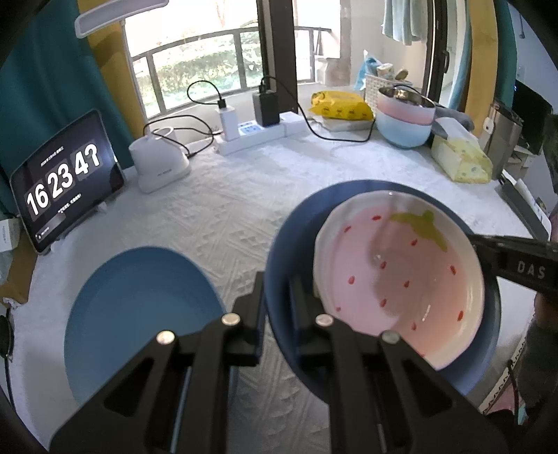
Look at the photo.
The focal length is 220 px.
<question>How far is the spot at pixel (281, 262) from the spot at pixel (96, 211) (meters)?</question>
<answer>about 0.38 meters</answer>
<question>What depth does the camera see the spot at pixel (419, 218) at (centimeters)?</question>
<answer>about 14 centimeters</answer>
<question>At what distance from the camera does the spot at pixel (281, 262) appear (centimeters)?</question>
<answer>about 12 centimeters</answer>
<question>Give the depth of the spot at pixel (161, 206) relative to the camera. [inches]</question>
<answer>about 11 inches</answer>
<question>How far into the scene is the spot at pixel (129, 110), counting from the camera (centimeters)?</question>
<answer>about 28 centimeters</answer>
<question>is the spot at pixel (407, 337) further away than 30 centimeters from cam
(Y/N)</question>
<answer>N</answer>
